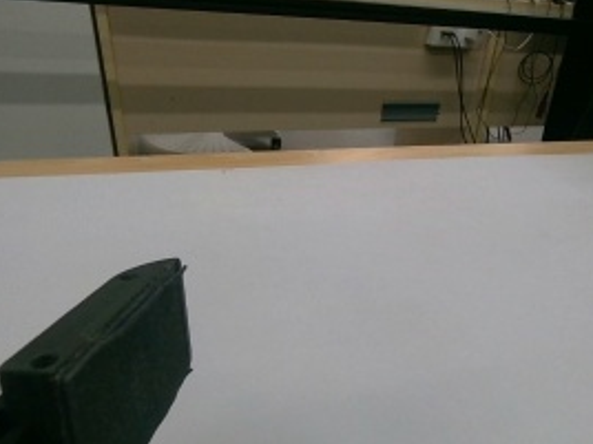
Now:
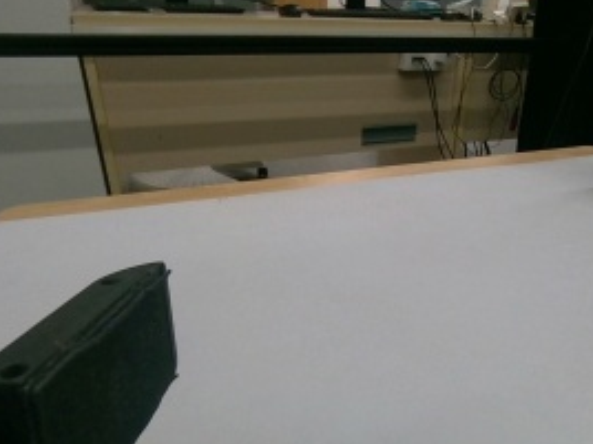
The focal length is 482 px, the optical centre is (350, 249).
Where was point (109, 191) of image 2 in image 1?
[116, 151]
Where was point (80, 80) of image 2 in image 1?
[91, 32]
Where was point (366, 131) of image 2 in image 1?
[385, 107]
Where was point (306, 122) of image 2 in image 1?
[325, 93]
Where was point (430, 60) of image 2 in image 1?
[460, 36]
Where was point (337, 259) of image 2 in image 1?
[351, 250]
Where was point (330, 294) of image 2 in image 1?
[342, 293]
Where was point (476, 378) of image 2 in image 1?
[515, 417]
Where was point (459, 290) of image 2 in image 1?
[492, 299]
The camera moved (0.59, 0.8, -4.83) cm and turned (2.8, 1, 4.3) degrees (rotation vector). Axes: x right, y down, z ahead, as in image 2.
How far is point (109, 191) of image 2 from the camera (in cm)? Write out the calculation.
In image 1: (116, 151)
Lens distortion: small
Without the rotation = (116, 151) rotated by (-2.8, -1, -4.3) degrees = (102, 193)
Disparity in x = 102 - 109 = -7 px, too small to triangulate
Depth by eye: about 139.1 cm
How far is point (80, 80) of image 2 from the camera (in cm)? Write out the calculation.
In image 1: (91, 32)
Lens distortion: small
Without the rotation = (91, 32) rotated by (-2.8, -1, -4.3) degrees = (71, 78)
Disparity in x = 71 - 80 = -9 px, too small to triangulate
Depth by eye: about 123.5 cm
